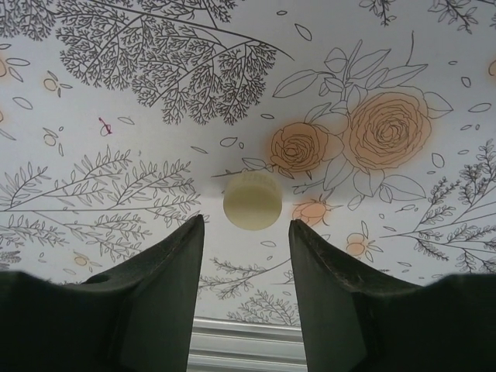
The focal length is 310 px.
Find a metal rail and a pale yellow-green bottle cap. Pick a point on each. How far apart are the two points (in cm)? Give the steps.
Metal rail: at (248, 344), depth: about 23.2 cm
Pale yellow-green bottle cap: at (252, 200), depth: about 14.9 cm
Gap in the image plane: about 11.5 cm
Depth gap = 23.2 - 14.9 = 8.3 cm
Total distance = sqrt(gap in the image plane^2 + depth gap^2) = sqrt(11.5^2 + 8.3^2) = 14.2 cm
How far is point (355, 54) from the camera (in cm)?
12.4
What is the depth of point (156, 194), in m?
0.164
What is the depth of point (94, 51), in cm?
12.8
